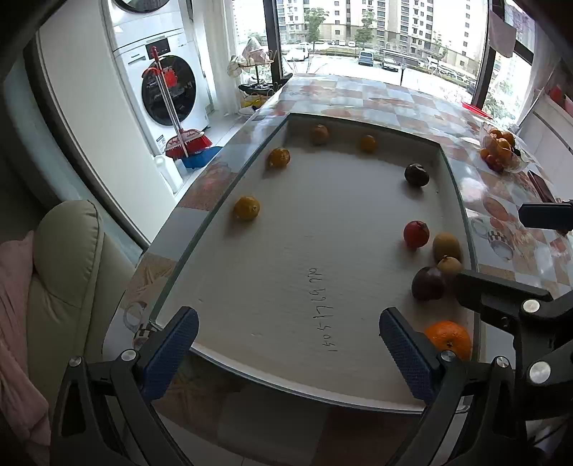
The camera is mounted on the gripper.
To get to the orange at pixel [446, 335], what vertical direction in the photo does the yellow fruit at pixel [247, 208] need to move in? Down.
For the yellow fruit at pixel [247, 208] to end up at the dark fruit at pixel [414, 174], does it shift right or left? Right.
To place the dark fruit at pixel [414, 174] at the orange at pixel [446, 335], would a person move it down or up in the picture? Down.
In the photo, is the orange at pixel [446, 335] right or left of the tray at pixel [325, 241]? Right.
